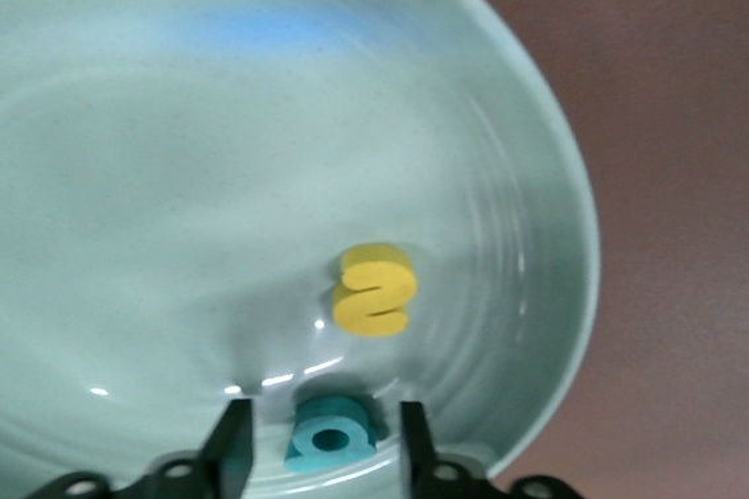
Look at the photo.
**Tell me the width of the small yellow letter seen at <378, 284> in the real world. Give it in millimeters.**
21 mm

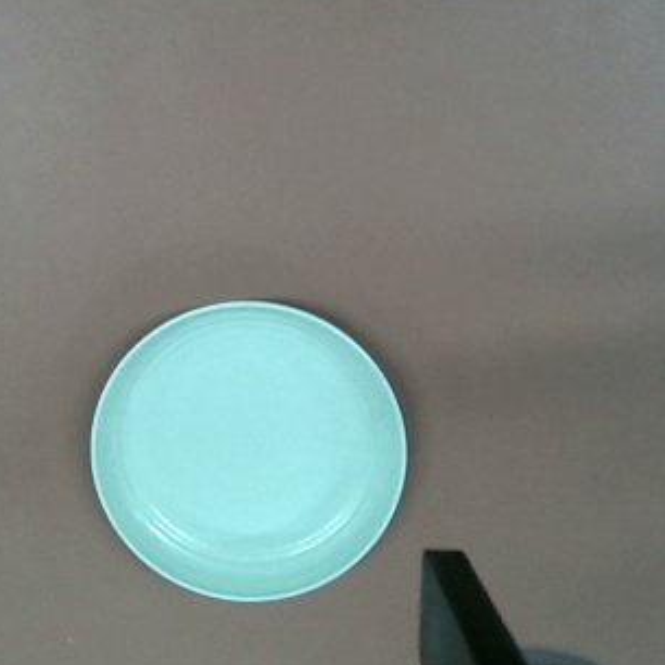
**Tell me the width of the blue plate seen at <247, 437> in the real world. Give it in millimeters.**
197 mm

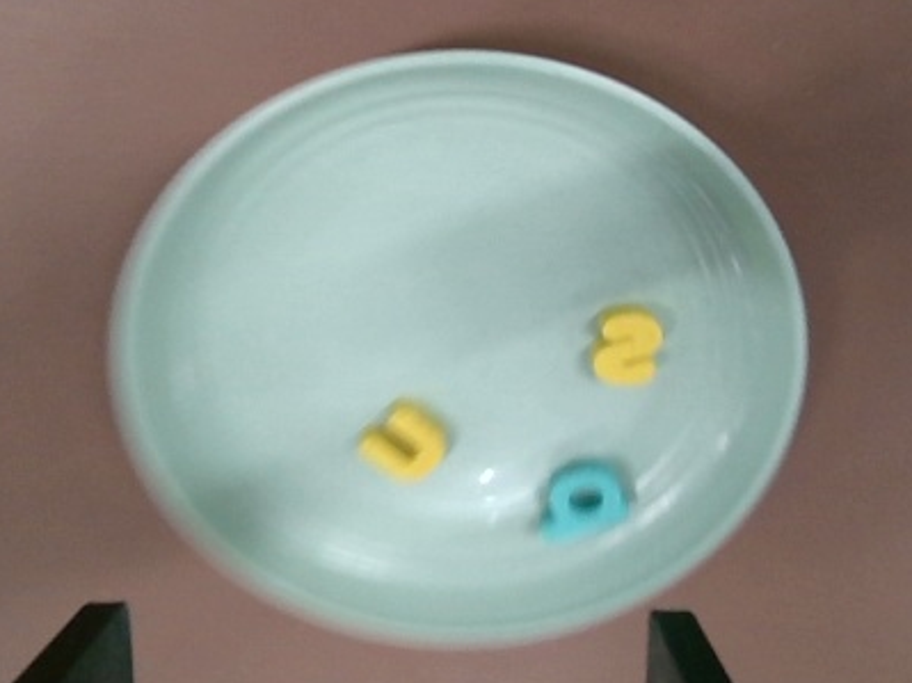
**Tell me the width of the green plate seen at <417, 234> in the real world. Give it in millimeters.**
196 mm

